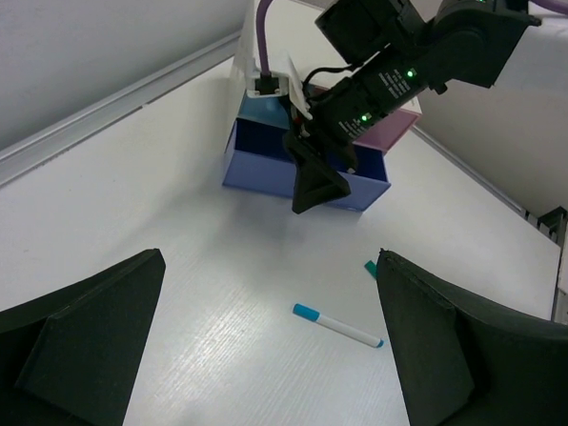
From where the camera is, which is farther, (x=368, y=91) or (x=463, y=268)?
(x=463, y=268)

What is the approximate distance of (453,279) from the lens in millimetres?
574

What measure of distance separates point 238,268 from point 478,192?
50.7cm

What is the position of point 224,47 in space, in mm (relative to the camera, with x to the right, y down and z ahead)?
(-112, -312, 699)

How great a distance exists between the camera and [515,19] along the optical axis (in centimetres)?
27.5

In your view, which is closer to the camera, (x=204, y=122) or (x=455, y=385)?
(x=455, y=385)

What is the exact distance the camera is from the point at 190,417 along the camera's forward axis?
36.4 cm

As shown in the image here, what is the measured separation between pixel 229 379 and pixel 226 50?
568mm

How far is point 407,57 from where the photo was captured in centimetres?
32.3

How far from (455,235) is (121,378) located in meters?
0.615

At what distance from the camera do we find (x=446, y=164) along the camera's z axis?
721mm

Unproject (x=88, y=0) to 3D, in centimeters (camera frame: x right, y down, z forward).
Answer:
(-23.2, -25.2, 43.8)

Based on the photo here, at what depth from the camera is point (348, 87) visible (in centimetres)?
36.6

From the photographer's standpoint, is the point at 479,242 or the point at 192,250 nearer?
the point at 192,250

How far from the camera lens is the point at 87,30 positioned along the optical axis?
0.463 metres

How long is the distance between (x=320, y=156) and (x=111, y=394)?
0.314m

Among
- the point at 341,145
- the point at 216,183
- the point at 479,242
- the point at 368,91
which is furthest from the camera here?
the point at 479,242

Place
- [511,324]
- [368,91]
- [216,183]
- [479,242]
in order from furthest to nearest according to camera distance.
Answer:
[479,242], [216,183], [368,91], [511,324]

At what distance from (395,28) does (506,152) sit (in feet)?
1.920

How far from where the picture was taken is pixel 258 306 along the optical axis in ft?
1.464

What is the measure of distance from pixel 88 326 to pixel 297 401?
1.197 ft

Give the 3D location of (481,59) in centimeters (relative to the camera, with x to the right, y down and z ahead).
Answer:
(16.0, -12.5, 30.1)

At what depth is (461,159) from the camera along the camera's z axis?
0.785 m
